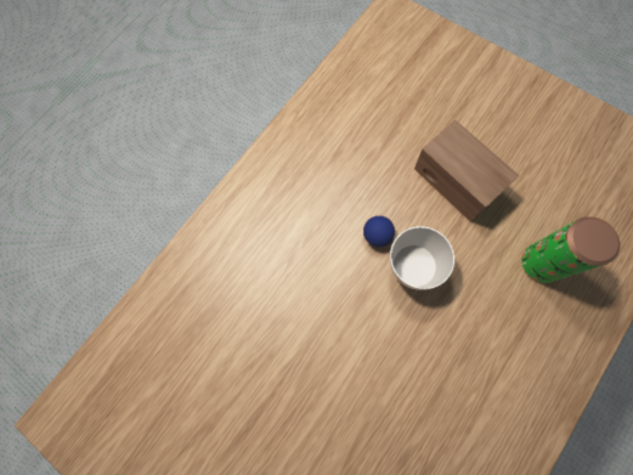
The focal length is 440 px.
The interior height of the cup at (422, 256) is 6 centimetres.
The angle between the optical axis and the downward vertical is 14 degrees.
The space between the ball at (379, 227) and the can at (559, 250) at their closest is 17 centimetres.
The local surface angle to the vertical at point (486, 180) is 90 degrees.
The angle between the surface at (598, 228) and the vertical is 89 degrees.
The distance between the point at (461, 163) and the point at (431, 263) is 14 centimetres.
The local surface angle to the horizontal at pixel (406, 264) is 0 degrees.
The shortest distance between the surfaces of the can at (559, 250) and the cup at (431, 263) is 10 centimetres.
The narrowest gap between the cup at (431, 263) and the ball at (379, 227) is 1 centimetre.
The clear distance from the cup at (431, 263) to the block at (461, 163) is 6 centimetres.
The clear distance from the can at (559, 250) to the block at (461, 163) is 7 centimetres.
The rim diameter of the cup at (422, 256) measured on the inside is 7 centimetres.
